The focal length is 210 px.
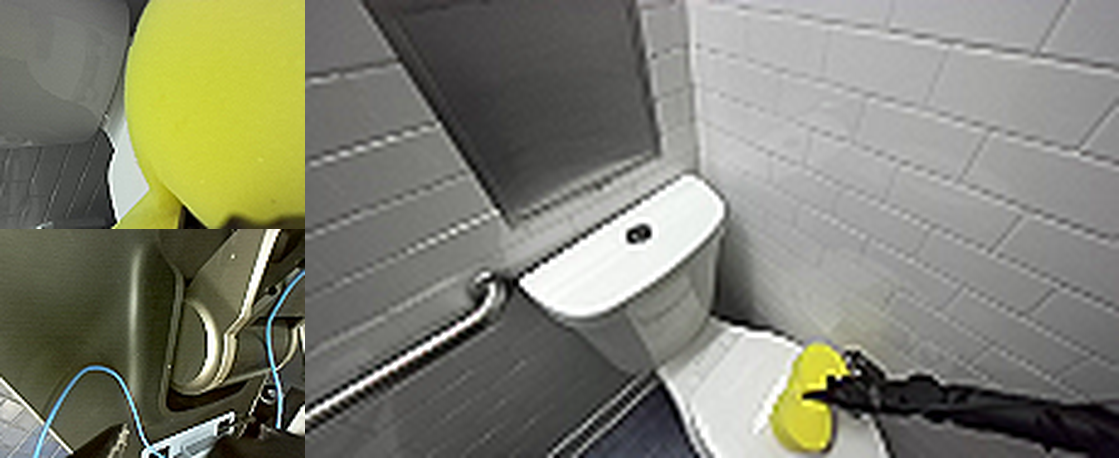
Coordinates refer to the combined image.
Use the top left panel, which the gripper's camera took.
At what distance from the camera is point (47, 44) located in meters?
0.356

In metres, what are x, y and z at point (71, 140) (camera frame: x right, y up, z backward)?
(-0.176, -0.057, -0.482)

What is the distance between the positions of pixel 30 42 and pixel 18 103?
0.339 ft

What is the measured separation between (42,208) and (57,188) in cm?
9.9

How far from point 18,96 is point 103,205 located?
2.445 feet

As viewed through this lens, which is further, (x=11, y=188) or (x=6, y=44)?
(x=11, y=188)

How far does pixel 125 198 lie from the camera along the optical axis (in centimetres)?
31.5

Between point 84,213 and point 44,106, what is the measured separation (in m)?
0.699

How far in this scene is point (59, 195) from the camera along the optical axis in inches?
31.95

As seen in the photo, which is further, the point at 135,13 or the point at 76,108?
the point at 135,13

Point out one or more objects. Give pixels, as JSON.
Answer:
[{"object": "sponge", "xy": [249, 103]}]

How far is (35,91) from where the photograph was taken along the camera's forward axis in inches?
14.77

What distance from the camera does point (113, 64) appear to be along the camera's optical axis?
419 millimetres

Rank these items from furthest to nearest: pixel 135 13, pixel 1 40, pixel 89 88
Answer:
1. pixel 135 13
2. pixel 89 88
3. pixel 1 40

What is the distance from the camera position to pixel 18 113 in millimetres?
380

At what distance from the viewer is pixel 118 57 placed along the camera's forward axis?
0.419m

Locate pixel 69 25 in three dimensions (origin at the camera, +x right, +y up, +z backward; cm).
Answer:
(-13.8, 14.9, -36.6)

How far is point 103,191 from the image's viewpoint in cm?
91.4
